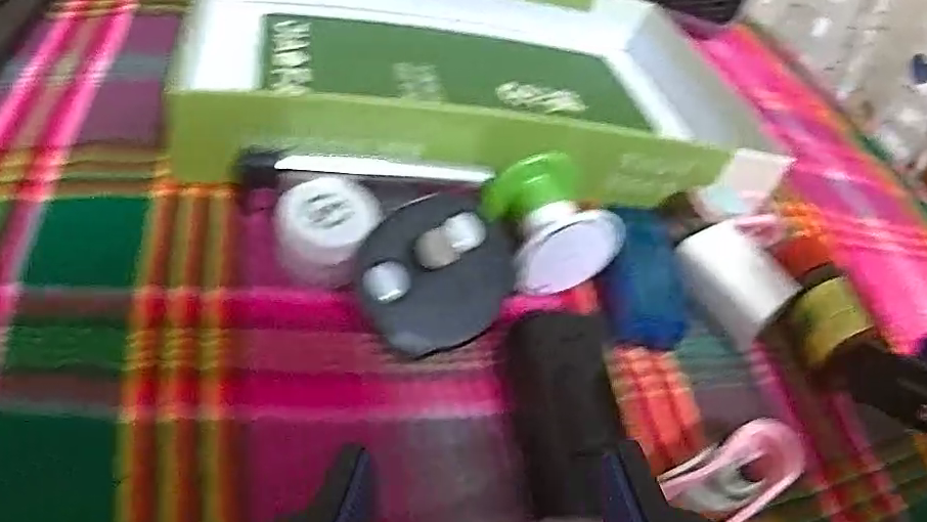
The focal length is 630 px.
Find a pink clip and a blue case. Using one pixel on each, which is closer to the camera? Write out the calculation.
Pink clip: pixel (711, 485), depth ≈ 15.1 cm
Blue case: pixel (643, 296), depth ≈ 18.8 cm
Compare the depths: 15.1 < 18.8
Closer: pink clip
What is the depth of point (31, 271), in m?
0.14
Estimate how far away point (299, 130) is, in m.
0.17
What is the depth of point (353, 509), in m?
0.10
